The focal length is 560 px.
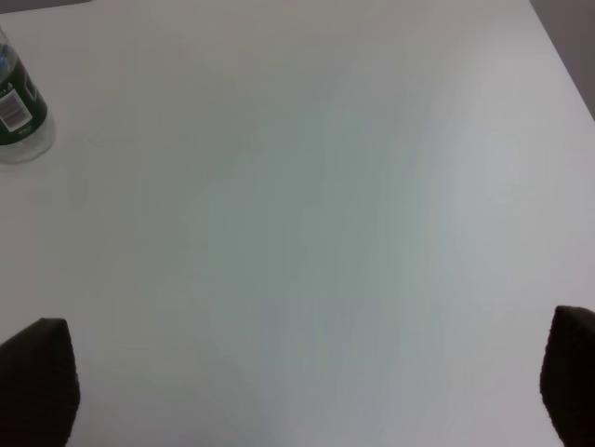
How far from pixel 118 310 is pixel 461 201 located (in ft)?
0.902

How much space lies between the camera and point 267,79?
54.2 cm

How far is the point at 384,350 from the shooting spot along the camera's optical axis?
37.7 cm

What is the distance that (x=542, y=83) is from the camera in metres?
0.525

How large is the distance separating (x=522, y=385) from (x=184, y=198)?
28.4 cm

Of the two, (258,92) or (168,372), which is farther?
(258,92)

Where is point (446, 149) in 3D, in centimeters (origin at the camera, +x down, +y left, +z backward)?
(-6.7, -13.0, -48.2)

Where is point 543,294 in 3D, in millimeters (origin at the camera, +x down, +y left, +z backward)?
(48, -176, -401)

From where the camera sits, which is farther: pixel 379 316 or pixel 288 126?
pixel 288 126

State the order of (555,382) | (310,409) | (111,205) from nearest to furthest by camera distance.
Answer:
(555,382) < (310,409) < (111,205)

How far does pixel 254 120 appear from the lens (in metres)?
0.510

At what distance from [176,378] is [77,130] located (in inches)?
10.31

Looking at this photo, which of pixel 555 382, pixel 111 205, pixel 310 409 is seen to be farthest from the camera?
pixel 111 205

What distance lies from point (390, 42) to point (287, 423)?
39.3cm

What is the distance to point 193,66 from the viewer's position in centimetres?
55.6

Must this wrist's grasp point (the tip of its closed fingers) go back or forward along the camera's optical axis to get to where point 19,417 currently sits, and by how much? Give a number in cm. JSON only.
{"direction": "back", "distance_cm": 2.2}

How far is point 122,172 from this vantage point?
1.568ft

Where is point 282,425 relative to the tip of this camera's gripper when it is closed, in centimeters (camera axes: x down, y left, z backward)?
(9.2, 1.3, -22.9)

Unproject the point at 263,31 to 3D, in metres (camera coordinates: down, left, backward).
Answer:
(-0.204, 0.033, -0.587)

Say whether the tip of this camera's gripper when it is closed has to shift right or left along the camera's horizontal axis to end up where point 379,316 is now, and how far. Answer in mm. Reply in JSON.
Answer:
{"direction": "right", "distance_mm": 54}

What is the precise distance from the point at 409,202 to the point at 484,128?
0.108 metres

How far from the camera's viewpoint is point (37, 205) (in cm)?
46.1

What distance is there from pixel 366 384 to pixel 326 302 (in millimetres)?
64

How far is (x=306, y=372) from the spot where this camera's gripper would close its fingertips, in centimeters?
25.7

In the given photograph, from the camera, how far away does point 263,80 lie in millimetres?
542

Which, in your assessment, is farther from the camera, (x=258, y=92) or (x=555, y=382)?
(x=258, y=92)

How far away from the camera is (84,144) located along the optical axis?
0.499 m
